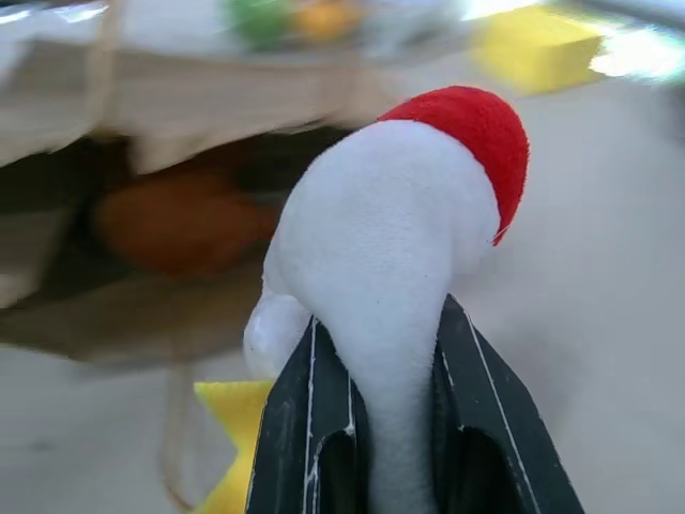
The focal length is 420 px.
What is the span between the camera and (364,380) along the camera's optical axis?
6.3 centimetres

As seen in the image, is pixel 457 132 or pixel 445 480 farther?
pixel 457 132

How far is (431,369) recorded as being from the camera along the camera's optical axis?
0.07 metres

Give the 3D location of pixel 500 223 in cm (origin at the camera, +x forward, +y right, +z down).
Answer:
(10.3, 4.0, -0.8)

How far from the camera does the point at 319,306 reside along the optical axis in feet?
0.23

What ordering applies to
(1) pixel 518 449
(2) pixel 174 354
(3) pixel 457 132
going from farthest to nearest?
1. (2) pixel 174 354
2. (3) pixel 457 132
3. (1) pixel 518 449

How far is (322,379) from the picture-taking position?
0.06 meters

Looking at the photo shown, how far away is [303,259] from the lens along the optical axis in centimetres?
7.2

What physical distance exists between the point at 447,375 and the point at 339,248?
25 mm

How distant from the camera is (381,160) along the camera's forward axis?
2.89 inches

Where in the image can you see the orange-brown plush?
(182, 221)

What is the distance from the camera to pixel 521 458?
56mm

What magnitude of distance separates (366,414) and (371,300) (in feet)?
0.06

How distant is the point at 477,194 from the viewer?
0.08m

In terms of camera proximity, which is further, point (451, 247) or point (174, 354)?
point (174, 354)

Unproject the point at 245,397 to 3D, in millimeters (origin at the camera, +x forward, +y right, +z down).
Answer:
(100, -22, 33)

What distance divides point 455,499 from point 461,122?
6.9 centimetres

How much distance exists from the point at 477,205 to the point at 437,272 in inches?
0.82
